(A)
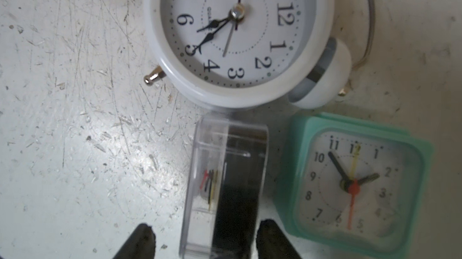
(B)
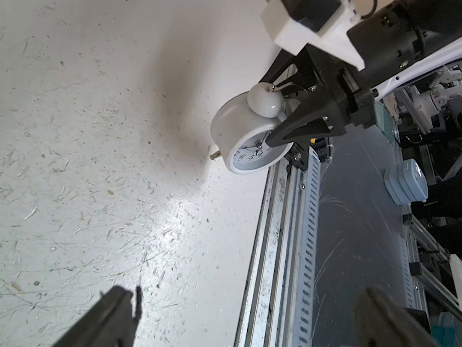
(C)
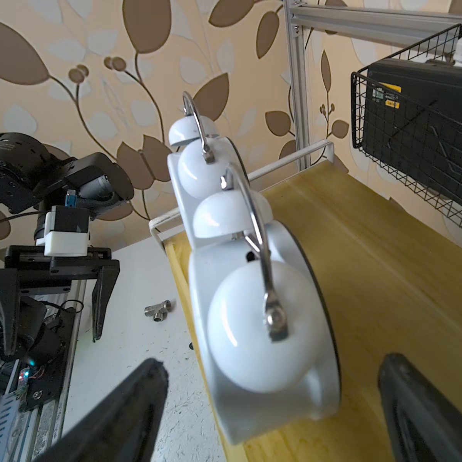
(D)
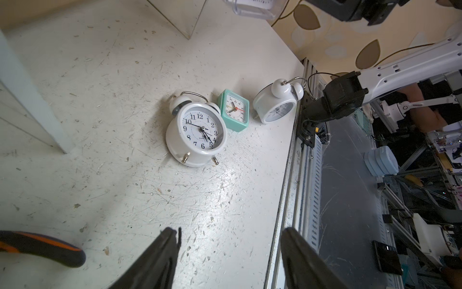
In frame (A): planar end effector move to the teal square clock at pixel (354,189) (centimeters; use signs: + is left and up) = -7.8, 0.6
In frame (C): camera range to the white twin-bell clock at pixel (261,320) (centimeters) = 8.2
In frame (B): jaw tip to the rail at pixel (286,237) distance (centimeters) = 35.0
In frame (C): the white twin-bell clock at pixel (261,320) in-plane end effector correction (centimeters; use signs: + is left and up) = 0.3, 2.6
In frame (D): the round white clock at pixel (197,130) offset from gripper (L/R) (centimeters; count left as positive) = 4.7
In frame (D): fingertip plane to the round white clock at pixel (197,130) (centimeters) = 15.7
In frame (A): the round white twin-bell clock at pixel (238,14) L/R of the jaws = right
